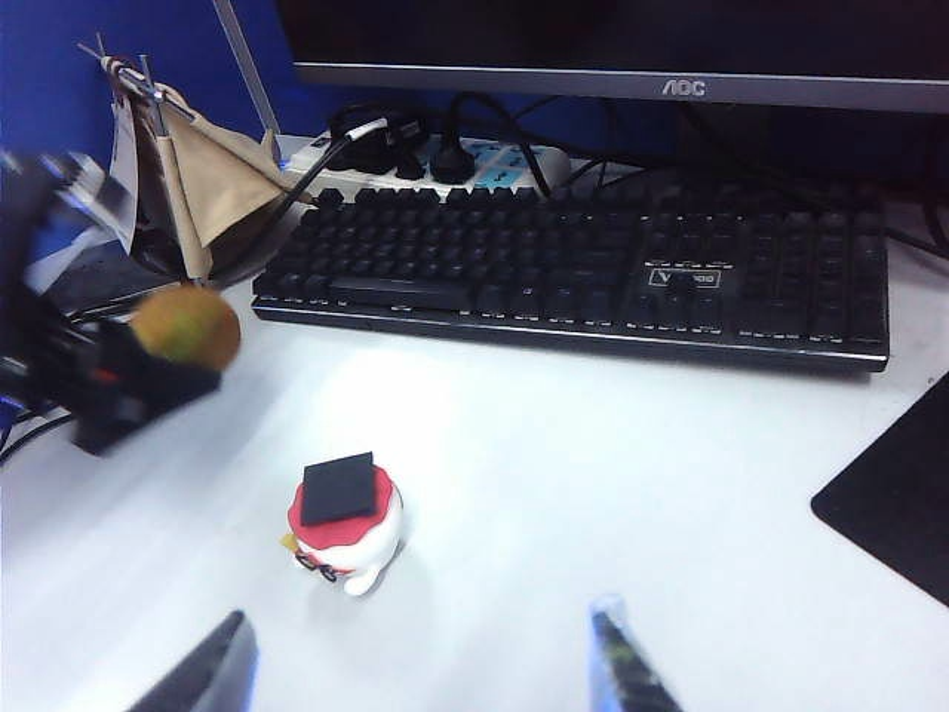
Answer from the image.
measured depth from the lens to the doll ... 31.8 cm
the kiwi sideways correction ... Left: 15.0 cm
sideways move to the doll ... Left: 6.0 cm
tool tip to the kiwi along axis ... 24.5 cm
